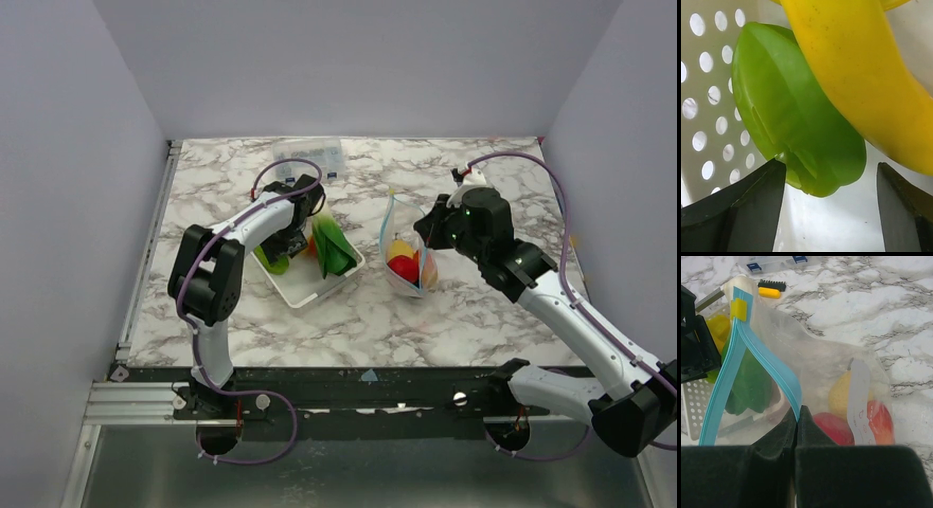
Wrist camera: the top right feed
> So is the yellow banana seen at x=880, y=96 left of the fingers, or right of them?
right
